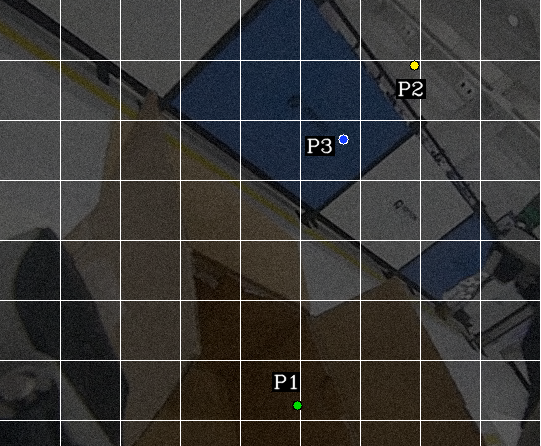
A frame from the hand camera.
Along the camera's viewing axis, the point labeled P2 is 681 cm out.
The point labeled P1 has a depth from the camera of 55 cm.
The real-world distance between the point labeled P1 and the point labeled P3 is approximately 294 cm.
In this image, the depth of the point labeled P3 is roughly 334 cm.
